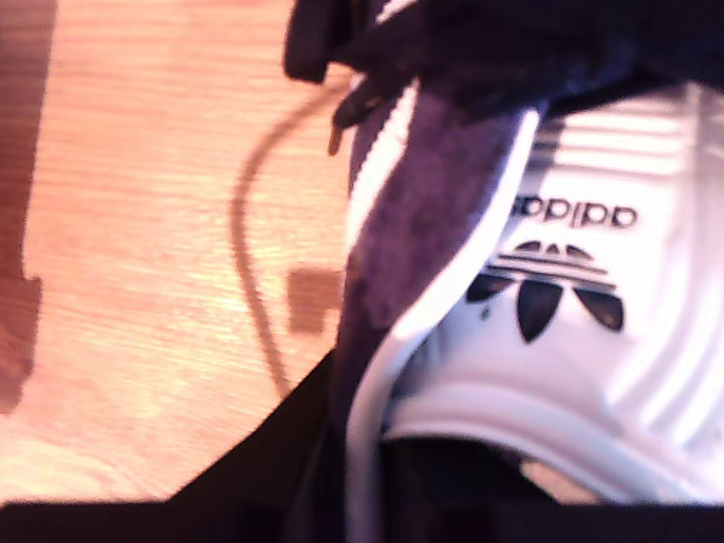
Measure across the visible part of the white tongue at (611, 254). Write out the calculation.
Physical size ~ 4.8 cm
Endpoints: (590, 487), (626, 102)
Size in pixels = sqrt((626 - 590)**2 + (487 - 102)**2) = 387 px
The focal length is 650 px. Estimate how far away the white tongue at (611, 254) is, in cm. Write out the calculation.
Depth = focal length * physical size / size in pixels = 650 * 4.8 / 387 = 8.1 cm
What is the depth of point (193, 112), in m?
0.18
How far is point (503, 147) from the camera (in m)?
0.08
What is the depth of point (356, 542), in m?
0.09
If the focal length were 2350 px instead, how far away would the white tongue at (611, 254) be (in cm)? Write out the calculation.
Depth = focal length * physical size / size in pixels = 2350 * 4.8 / 387 = 29.1 cm
